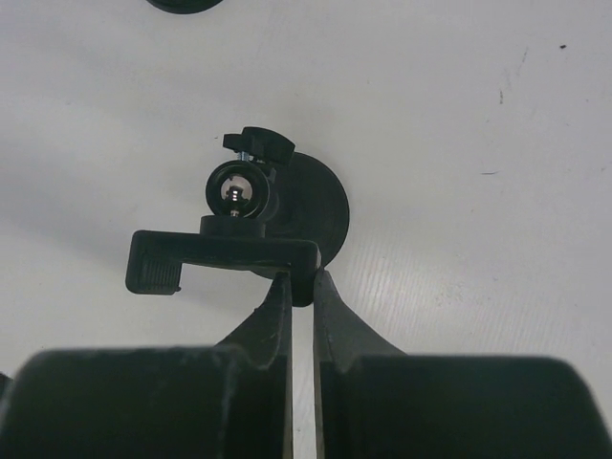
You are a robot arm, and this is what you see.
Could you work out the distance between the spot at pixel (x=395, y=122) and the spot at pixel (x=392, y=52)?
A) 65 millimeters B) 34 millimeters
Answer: A) 65 millimeters
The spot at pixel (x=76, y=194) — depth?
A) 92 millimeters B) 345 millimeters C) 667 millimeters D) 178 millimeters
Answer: B) 345 millimeters
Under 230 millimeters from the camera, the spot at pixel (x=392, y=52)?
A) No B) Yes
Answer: A) No
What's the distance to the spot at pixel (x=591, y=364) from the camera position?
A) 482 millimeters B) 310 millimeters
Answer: B) 310 millimeters
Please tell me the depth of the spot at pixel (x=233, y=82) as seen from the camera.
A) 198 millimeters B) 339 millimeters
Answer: B) 339 millimeters
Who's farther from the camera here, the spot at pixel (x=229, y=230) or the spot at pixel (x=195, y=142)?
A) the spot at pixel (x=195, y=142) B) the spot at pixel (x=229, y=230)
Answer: A) the spot at pixel (x=195, y=142)
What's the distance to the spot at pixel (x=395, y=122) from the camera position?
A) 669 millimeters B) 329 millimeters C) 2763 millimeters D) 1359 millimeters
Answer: B) 329 millimeters
